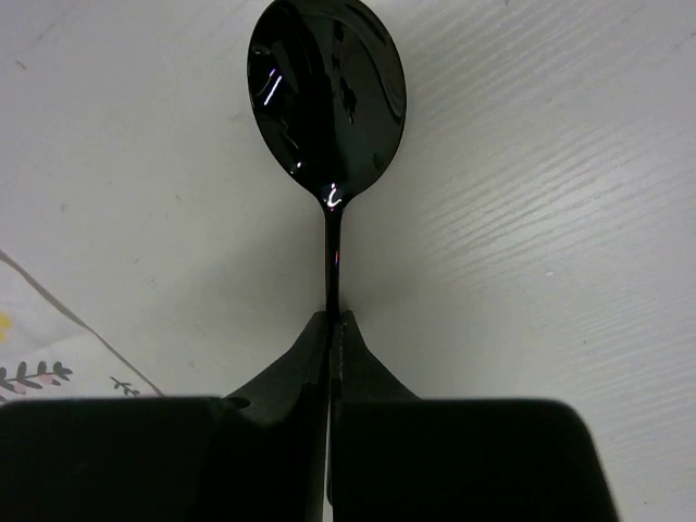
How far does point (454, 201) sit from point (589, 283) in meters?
0.06

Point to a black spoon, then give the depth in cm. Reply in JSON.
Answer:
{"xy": [326, 87], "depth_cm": 10.3}

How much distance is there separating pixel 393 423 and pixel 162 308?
144 mm

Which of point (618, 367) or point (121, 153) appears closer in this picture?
point (121, 153)

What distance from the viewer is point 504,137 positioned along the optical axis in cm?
12.0

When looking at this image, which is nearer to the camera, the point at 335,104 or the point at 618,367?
the point at 335,104

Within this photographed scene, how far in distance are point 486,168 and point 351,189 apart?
4.1cm

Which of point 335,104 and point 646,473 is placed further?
point 646,473

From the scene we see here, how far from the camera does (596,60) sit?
0.11m

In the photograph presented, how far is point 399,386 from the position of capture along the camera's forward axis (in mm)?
82

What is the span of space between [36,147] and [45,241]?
0.111ft

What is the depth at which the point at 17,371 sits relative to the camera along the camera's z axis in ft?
0.58

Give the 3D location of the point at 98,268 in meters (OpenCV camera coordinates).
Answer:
(-0.088, 0.001, 0.150)

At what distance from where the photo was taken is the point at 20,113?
124 millimetres

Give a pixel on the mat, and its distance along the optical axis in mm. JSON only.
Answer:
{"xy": [33, 359], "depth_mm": 173}

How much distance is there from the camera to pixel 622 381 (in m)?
0.16

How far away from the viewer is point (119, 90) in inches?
4.69

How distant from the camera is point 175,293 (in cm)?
15.3

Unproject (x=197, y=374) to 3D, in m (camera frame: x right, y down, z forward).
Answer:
(-0.062, 0.045, 0.173)
